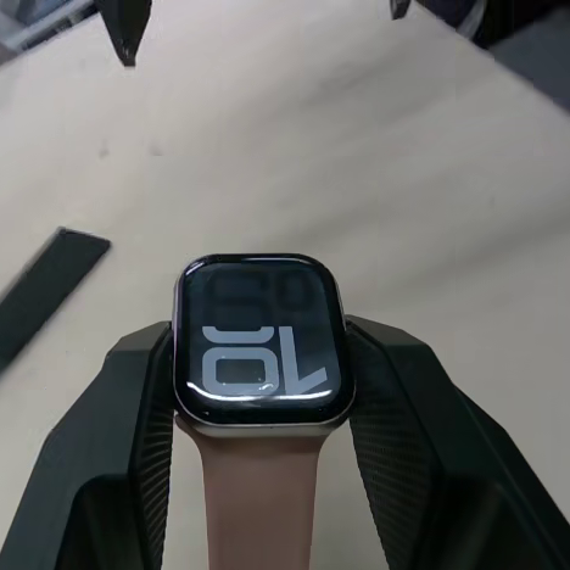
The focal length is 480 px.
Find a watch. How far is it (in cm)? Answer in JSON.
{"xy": [263, 383], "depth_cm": 8.4}
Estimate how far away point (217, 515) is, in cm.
9.1
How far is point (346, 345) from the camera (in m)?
0.089
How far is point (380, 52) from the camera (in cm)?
32.3
